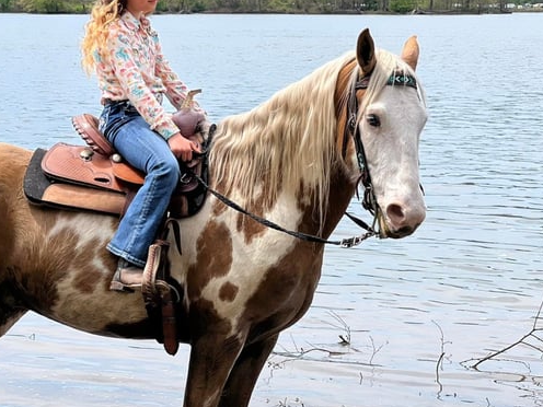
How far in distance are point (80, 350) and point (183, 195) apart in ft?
12.9

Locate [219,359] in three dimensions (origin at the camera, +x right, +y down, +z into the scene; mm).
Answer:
(-234, 701, 4886)

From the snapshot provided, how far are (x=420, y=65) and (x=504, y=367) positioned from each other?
42.2 meters

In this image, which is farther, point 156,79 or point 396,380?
point 396,380

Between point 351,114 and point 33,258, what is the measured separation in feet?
5.29

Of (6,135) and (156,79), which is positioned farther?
(6,135)

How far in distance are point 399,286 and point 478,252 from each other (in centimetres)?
206

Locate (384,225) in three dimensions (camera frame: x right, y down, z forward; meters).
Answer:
(0.46, 0.09, 4.48)

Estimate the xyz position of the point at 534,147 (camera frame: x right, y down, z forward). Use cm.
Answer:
(547, -117, 2276)

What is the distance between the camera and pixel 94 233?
498cm

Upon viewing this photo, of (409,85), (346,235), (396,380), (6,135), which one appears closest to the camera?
(409,85)

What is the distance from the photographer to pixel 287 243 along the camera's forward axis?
4.82 meters

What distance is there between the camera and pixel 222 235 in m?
4.87

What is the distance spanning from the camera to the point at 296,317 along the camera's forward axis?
16.5 feet

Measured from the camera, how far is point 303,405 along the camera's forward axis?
7274mm

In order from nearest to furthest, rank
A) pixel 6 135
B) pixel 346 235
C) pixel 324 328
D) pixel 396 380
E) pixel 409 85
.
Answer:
pixel 409 85 → pixel 396 380 → pixel 324 328 → pixel 346 235 → pixel 6 135

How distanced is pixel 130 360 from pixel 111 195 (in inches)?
139

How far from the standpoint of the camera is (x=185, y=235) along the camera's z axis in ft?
16.1

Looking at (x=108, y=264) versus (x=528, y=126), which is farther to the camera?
(x=528, y=126)

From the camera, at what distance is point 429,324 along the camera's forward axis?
374 inches

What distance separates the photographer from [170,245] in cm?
490

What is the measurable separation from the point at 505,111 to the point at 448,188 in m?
13.7

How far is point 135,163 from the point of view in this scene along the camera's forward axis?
4.93m
